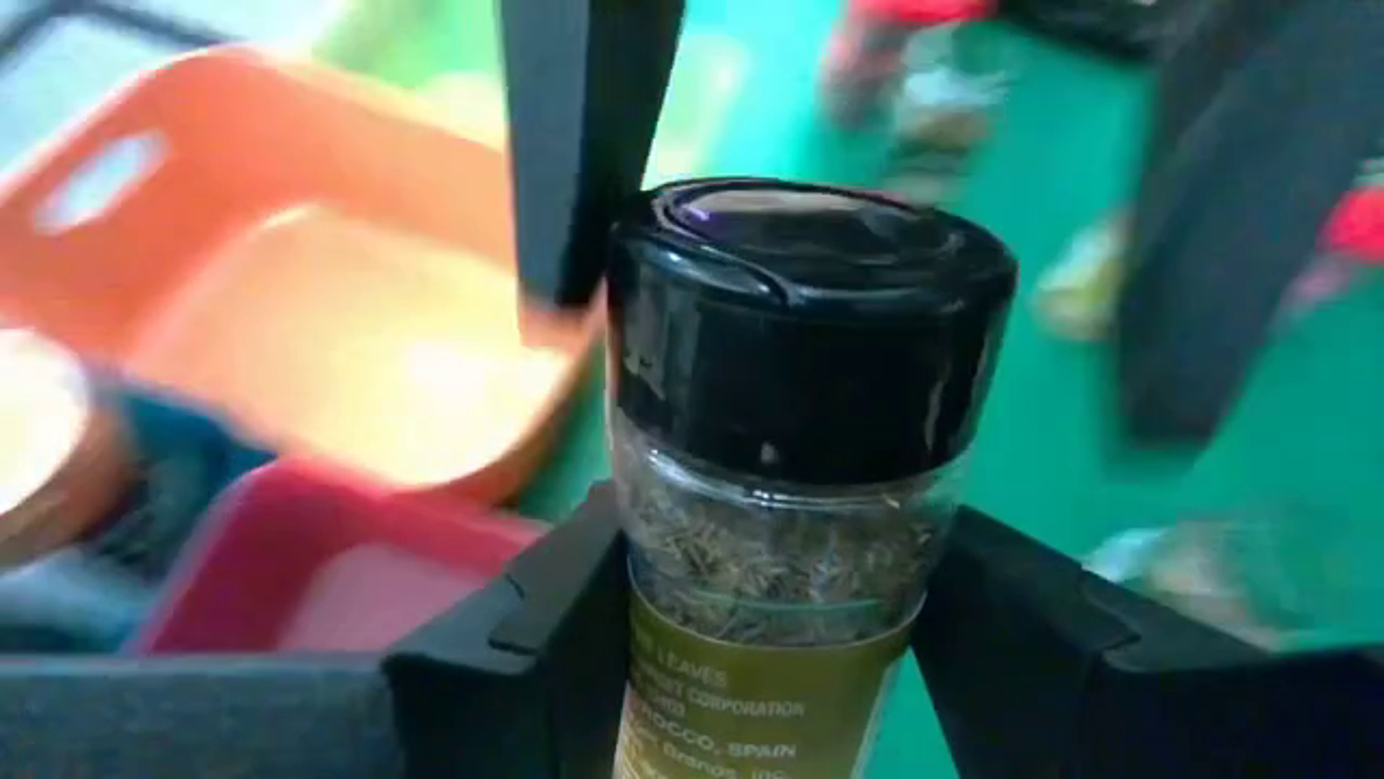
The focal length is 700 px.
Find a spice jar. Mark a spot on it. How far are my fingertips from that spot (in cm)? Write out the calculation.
Where the fingertips would meet: at (763, 519), depth ≈ 11.0 cm
Spice jar: at (809, 299), depth ≈ 6.0 cm
Ahead = object depth - fingertip depth = 6.0 - 11.0 = -5.0 cm
Right of the fingertips ≈ -0.1 cm
Down from the fingertips ≈ -2.7 cm
Distance = sqrt(ahead^2 + right^2 + down^2) = sqrt((-5.0)^2 + (-0.1)^2 + (-2.7)^2) = 5.7 cm
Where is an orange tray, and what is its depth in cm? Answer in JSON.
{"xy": [256, 228], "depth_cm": 32.8}
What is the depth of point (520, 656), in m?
0.057
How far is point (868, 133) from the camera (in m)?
0.430
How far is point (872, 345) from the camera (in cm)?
6.1
